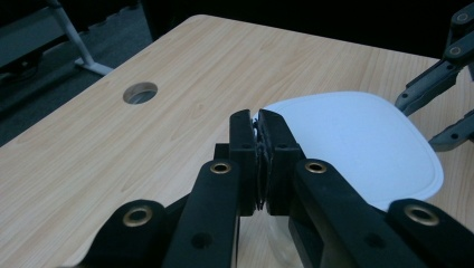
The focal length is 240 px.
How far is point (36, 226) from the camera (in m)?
0.23
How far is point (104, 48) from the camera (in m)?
1.77
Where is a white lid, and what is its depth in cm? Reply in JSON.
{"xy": [352, 131], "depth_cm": 11.1}
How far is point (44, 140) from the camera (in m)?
0.30
